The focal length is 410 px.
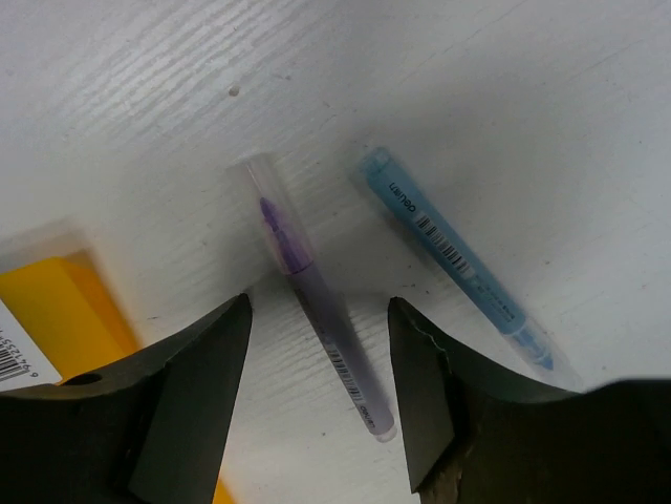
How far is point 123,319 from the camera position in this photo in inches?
5.84

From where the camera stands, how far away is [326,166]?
13.3 centimetres

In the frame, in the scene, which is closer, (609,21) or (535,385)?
(535,385)

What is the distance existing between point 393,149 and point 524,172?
45 millimetres

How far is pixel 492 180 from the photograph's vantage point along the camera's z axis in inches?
5.35

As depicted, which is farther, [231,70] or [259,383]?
[259,383]

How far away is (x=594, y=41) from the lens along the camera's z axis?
122 mm

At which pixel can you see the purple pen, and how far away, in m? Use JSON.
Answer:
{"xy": [315, 305], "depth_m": 0.148}

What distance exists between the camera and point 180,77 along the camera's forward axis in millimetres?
122

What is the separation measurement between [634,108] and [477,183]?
0.175 ft

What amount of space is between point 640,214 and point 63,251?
0.200 m

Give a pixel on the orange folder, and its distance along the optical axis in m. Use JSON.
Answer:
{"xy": [63, 315], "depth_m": 0.139}

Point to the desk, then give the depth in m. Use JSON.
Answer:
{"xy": [503, 95], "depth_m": 0.127}

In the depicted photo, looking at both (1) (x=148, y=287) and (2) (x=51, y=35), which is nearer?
(2) (x=51, y=35)

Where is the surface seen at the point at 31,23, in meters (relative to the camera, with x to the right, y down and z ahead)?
(-0.087, -0.067, 0.116)

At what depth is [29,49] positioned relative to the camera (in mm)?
118

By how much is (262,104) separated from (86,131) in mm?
56

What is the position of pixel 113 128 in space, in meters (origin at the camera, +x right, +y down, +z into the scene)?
(-0.069, -0.040, 0.127)

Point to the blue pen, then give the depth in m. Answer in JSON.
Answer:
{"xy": [456, 257], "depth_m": 0.139}

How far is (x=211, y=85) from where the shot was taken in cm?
12.3

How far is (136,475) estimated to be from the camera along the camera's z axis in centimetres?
6.8
